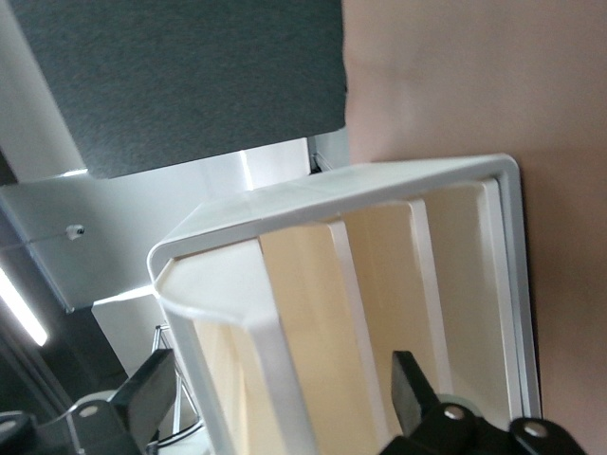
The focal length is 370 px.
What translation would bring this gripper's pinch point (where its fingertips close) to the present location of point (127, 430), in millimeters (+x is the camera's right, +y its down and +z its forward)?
(-36, -10, -70)

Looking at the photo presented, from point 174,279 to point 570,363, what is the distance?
0.311 meters

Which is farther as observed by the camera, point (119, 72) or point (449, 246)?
point (119, 72)

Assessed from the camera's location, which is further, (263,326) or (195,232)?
(195,232)

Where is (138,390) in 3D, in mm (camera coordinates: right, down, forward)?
(-54, 51, 117)

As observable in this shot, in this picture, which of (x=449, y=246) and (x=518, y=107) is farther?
(x=449, y=246)

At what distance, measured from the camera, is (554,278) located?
0.288 meters

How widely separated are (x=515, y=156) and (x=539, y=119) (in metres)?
0.038

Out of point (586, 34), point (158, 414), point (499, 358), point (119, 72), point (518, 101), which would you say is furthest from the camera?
point (119, 72)

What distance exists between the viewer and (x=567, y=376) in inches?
11.68

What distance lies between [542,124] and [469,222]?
96mm

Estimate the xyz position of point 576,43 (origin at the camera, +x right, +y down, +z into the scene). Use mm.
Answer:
(168, -118, 228)

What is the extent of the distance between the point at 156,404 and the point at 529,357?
1.072 ft

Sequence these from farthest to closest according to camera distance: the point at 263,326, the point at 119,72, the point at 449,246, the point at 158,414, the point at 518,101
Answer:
1. the point at 119,72
2. the point at 449,246
3. the point at 518,101
4. the point at 263,326
5. the point at 158,414

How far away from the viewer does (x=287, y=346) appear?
203 mm

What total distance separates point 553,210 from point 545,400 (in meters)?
0.179

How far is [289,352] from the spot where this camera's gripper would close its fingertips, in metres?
0.040

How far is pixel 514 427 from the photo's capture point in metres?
0.097

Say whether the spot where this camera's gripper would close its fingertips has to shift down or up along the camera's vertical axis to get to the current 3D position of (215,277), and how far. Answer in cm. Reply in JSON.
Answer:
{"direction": "up", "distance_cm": 3.3}

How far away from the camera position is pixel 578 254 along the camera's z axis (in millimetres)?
261

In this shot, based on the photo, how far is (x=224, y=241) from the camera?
25.5cm

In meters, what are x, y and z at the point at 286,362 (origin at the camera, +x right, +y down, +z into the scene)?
(-0.011, 0.073, 0.203)

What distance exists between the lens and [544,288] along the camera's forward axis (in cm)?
29.9

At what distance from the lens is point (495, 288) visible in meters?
0.320

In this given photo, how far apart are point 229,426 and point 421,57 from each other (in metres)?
0.402

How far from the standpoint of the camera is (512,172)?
0.290 meters

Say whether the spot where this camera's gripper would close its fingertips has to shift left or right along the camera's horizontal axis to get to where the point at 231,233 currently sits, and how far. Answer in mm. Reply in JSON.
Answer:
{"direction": "left", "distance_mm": 41}
